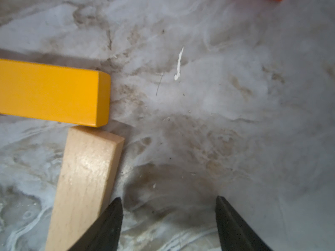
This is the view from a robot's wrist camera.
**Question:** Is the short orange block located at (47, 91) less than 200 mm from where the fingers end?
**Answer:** yes

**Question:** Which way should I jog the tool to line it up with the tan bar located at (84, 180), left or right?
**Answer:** left

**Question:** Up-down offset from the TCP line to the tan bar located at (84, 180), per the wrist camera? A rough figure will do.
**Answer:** up by 23 mm

